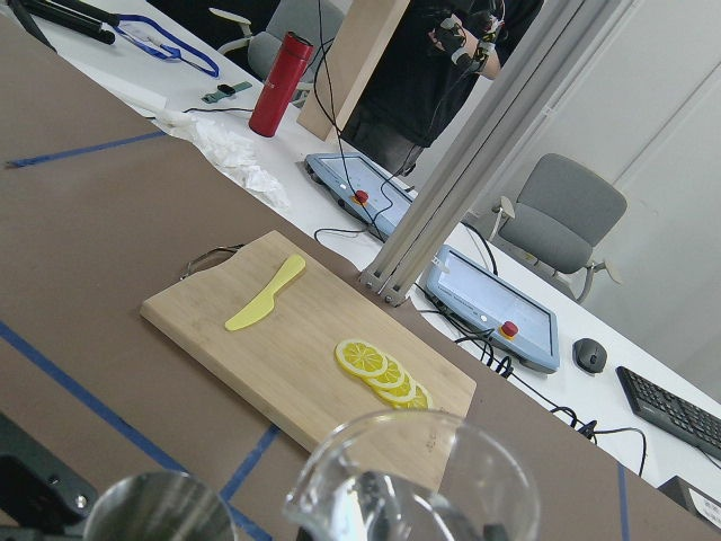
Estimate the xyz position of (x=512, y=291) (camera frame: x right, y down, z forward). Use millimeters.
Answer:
(327, 49, 1135)

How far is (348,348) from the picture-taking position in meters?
0.57

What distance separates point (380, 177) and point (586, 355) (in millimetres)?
608

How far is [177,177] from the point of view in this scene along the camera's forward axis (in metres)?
0.70

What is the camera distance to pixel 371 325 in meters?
0.64

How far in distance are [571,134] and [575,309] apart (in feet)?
4.23

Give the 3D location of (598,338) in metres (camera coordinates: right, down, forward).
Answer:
(0.566, 0.167, 1.244)

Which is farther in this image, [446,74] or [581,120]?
[581,120]

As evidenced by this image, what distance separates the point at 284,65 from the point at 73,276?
75.5 cm

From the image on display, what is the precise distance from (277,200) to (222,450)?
24.17 inches

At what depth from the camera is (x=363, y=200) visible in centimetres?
108.4

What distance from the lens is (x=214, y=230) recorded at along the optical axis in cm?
65.4

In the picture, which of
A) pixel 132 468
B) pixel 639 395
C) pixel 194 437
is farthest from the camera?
pixel 639 395

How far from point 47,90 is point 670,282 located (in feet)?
8.40

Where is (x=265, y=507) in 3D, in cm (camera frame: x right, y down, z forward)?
(-7.7, 19.1, 41.6)

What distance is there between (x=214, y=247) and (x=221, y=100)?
0.71 meters

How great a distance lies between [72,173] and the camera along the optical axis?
0.61 metres

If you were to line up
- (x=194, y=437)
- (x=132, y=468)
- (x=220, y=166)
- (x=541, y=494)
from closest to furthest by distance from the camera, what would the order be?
(x=132, y=468) → (x=194, y=437) → (x=541, y=494) → (x=220, y=166)

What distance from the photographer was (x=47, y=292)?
0.47 metres

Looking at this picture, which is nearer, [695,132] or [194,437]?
[194,437]

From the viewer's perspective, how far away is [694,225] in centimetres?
230.3

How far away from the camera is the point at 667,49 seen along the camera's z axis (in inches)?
81.73
